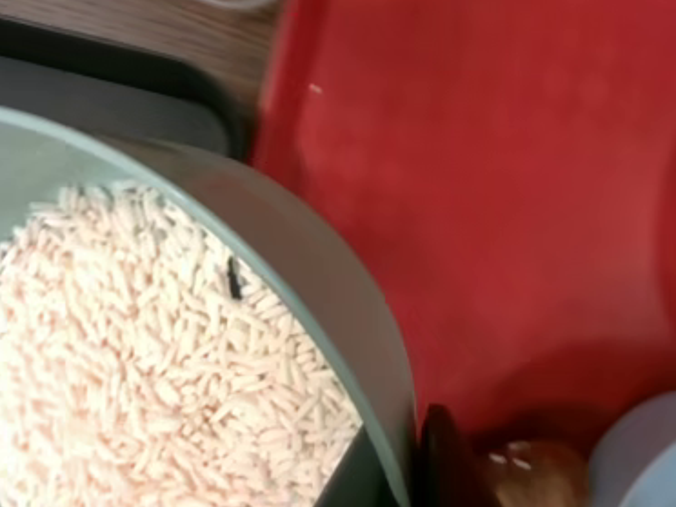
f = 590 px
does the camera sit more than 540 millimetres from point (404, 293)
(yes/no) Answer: No
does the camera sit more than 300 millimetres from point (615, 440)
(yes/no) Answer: No
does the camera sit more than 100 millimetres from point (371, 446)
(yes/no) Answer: No
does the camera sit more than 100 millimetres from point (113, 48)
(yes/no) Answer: Yes
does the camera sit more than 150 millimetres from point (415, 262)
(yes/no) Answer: Yes
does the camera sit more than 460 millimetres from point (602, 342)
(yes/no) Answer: No
